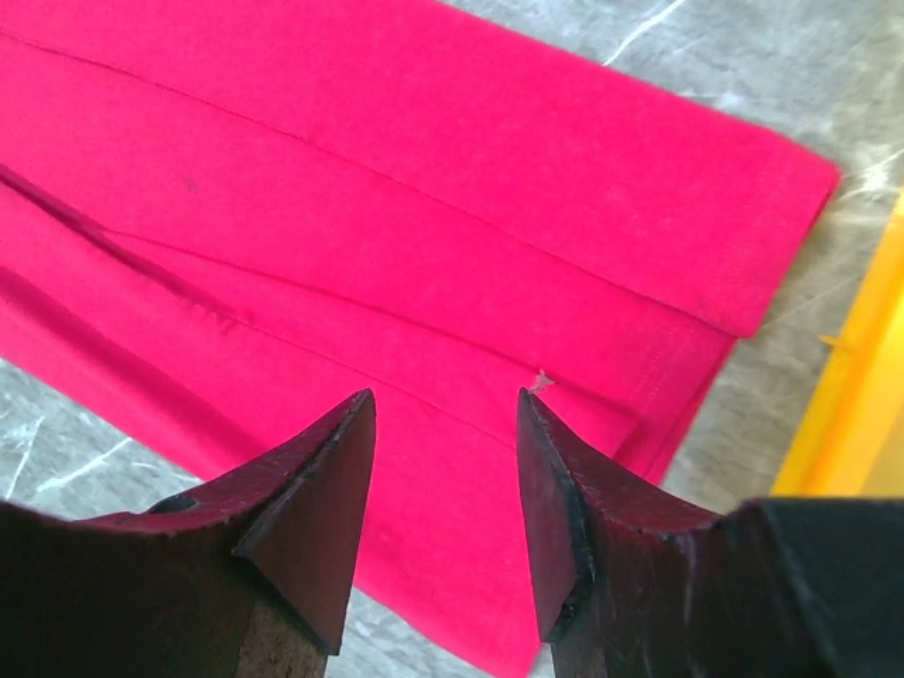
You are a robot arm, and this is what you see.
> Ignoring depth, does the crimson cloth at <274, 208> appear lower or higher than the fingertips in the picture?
higher
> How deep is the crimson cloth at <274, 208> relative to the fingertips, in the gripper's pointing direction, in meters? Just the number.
0.128
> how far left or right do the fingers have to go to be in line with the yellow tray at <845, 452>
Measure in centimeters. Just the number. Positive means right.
11.9
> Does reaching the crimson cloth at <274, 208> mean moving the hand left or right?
left
